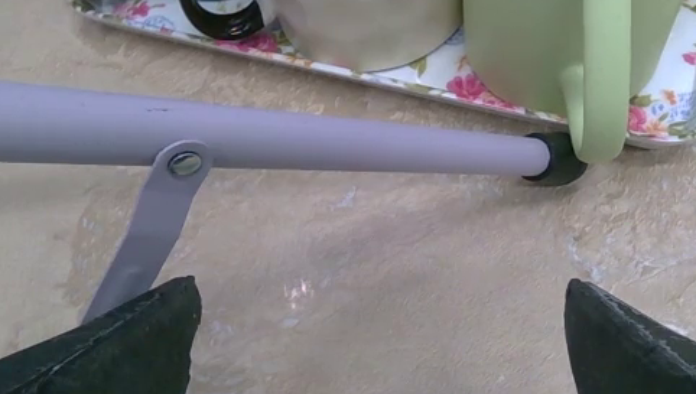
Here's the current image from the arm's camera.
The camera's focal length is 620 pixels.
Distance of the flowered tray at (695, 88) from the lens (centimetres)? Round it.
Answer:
23cm
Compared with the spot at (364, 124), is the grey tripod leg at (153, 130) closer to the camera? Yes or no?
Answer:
yes
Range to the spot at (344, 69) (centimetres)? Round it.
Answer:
26cm
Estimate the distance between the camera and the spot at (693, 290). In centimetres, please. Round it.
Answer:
20cm
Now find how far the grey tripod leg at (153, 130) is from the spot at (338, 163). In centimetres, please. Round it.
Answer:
4cm
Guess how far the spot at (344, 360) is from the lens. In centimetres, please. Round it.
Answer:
22cm
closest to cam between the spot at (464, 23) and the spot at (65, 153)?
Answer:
the spot at (65, 153)
